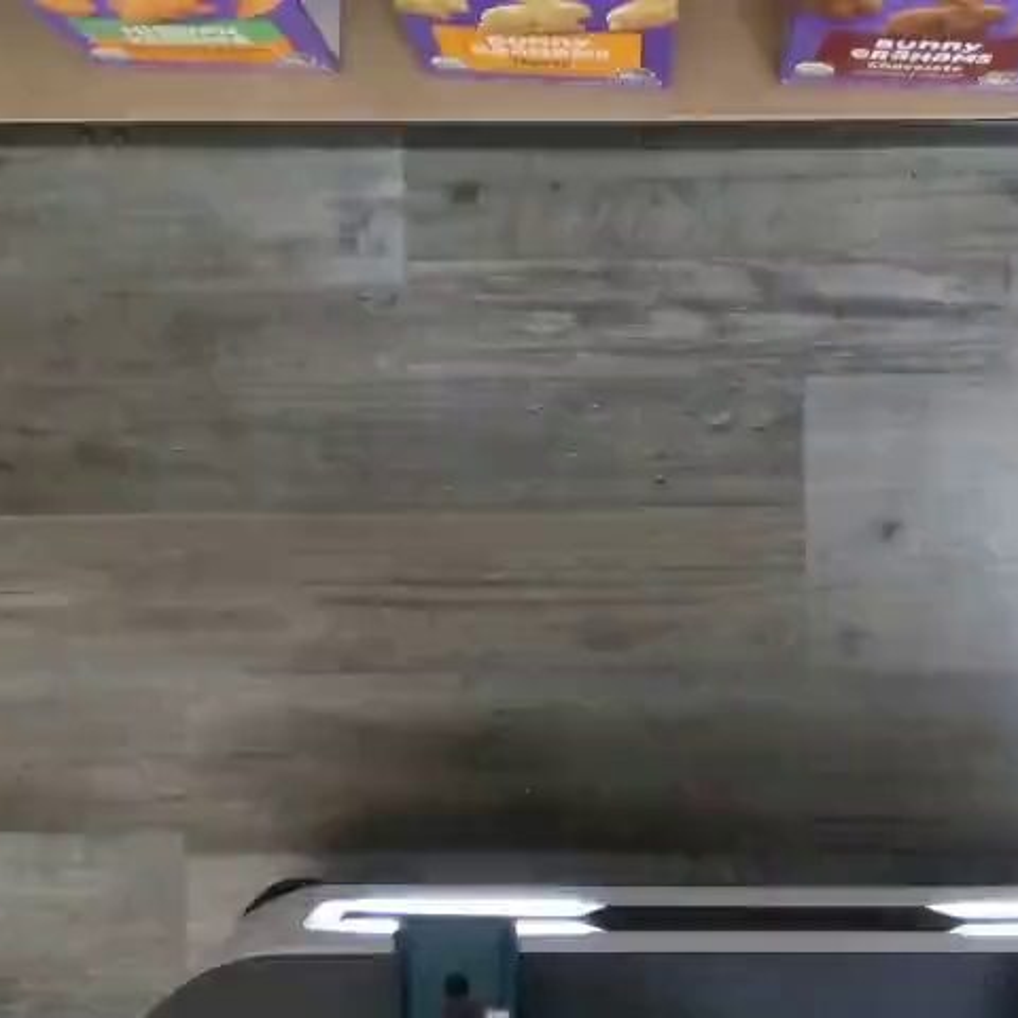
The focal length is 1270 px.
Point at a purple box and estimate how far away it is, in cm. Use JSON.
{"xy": [565, 41], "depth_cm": 65.1}
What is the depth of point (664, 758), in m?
0.79
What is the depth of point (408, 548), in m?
0.80
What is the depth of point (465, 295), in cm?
79.5
